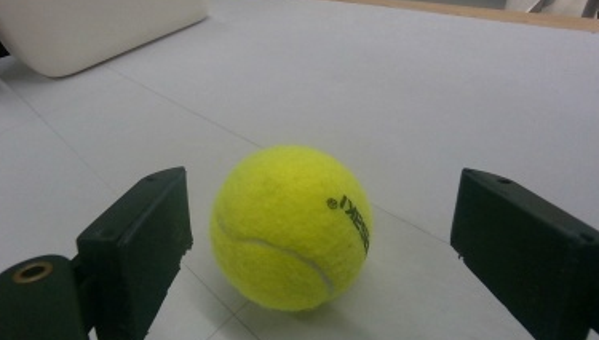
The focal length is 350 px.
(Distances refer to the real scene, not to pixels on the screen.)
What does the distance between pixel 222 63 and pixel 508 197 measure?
1.113 feet

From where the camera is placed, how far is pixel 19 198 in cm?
23.4

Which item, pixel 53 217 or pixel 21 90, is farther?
pixel 21 90

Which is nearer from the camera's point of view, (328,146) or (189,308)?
(189,308)

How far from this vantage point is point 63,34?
35.5 centimetres

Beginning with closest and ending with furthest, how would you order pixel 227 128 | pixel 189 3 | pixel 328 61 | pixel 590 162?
pixel 590 162, pixel 227 128, pixel 328 61, pixel 189 3

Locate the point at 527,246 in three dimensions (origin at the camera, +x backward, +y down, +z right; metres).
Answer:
(-0.077, 0.017, 0.050)

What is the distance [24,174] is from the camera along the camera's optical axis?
0.837 feet

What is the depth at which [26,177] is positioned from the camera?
0.252m

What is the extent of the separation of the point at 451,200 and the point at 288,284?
115mm

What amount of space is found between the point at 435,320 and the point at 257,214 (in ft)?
0.291

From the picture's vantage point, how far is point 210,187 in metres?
0.222

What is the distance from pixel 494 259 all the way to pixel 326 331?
0.275 ft

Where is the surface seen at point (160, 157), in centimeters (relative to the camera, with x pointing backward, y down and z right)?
(-25.4, -0.9, -10.3)

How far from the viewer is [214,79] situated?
34.4 cm

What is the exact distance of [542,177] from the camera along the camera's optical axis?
19.9 centimetres

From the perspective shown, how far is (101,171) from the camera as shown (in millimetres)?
248

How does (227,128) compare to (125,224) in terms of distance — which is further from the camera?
(227,128)

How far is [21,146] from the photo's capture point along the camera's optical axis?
0.286 meters

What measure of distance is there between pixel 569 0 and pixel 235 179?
6.064 ft

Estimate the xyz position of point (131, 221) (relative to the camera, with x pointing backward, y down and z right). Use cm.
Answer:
(-6.8, 1.0, -3.3)

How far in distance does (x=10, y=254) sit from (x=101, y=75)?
0.243 m

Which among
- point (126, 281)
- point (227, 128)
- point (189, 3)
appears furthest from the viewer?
point (189, 3)
